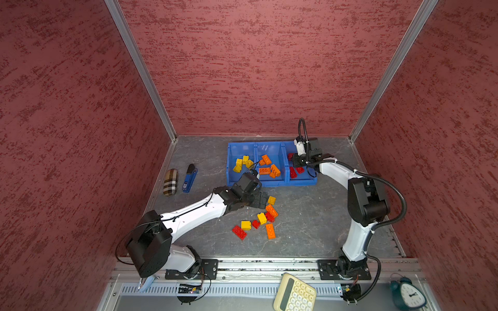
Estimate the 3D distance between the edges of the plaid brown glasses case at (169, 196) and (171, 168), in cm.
16.1
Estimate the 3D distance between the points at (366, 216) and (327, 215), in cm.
42.0
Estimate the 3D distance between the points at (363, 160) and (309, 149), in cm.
60.8
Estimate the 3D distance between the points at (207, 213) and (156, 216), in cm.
13.2
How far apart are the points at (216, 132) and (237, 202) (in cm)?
74.9
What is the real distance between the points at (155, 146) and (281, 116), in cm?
75.7
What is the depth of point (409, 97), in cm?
82.2
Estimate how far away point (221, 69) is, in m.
0.92
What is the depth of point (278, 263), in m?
0.78
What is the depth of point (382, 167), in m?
0.99
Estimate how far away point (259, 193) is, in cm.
74.2
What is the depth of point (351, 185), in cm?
53.5
